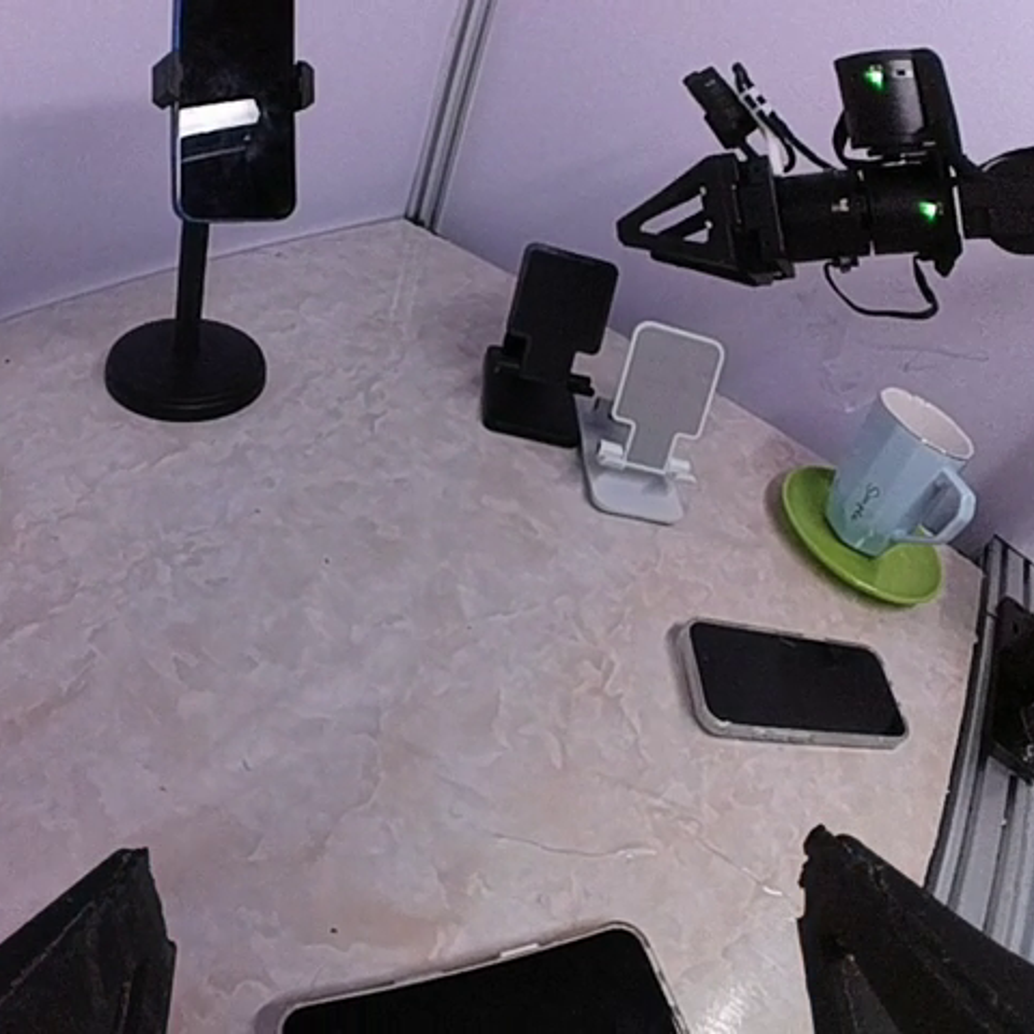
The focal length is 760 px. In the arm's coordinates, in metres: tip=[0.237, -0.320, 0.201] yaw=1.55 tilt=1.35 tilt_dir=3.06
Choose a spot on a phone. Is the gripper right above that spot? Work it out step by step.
Phone: pixel (761, 683)
Spot straight below the gripper: below the picture
Gap right in the picture ≈ 0.211 m
Gap up in the picture ≈ 0.204 m
Picture right, in the arm's axes = (cos(yaw), sin(yaw)) = (cos(1.55), sin(1.55)) = (0.021, 1.000)
Picture up, in the arm's axes = (-sin(yaw), cos(yaw)) = (-1.000, 0.021)
Move = gap right × picture right + gap up × picture up = 0.211 × (0.021, 1.000) + 0.204 × (-1.000, 0.021) = (-0.200, 0.215) m
Goal = tip + move = (0.237, -0.320) + (-0.200, 0.215) = (0.037, -0.105) m
Distance to move = √((-0.200)² + 0.215²) = 0.294 m
Lined up (within 0.02 m)? 0.294 ≥ 0.02, so no
